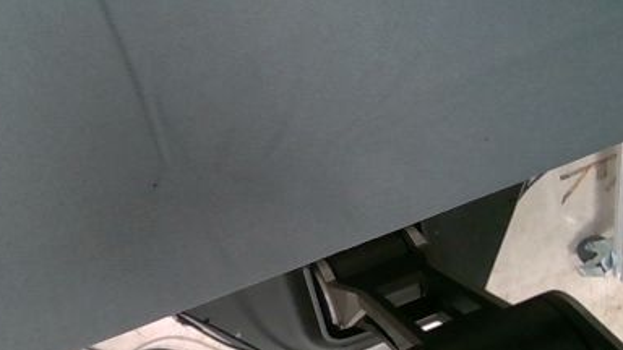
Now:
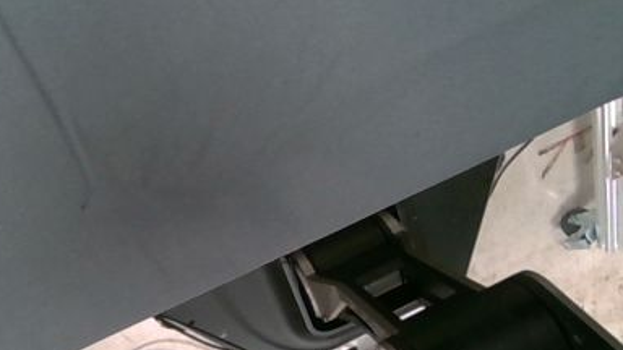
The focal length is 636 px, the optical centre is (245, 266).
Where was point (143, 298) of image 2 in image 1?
[202, 282]
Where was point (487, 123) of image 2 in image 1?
[554, 134]
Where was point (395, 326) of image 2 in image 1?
[417, 336]
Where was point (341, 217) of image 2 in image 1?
[403, 216]
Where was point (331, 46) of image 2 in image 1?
[413, 44]
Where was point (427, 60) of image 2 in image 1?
[504, 66]
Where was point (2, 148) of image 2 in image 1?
[83, 119]
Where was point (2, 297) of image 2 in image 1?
[65, 269]
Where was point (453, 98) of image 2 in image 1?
[524, 105]
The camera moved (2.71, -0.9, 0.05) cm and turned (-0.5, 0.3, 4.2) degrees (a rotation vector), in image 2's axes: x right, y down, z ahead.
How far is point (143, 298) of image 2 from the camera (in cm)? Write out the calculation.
Same point in image 1: (202, 282)
Lens distortion: small
Without the rotation = (202, 282) rotated by (0.5, -0.3, -4.2) degrees = (200, 280)
Parallax in x = 200 - 143 = 57 px
Pixels from centre = 200 - 245 = -45 px
Depth = (focal length · move right - pixels from centre · move ahead) / parallax = (636 · 2.71 - (-45) · 0.05) / 57 = (1723.56 - (-2.25)) / 57 = 1725.81 / 57 = 30.3 cm
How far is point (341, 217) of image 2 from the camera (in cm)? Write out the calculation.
Same point in image 1: (403, 216)
Lens distortion: small
Without the rotation = (403, 216) rotated by (0.5, -0.3, -4.2) degrees = (395, 199)
Parallax in x = 395 - 341 = 54 px
Pixels from centre = 395 - 245 = 150 px
Depth = (focal length · move right - pixels from centre · move ahead) / parallax = (636 · 2.71 - 150 · 0.05) / 54 = (1723.56 - 7.5) / 54 = 1716.06 / 54 = 31.8 cm
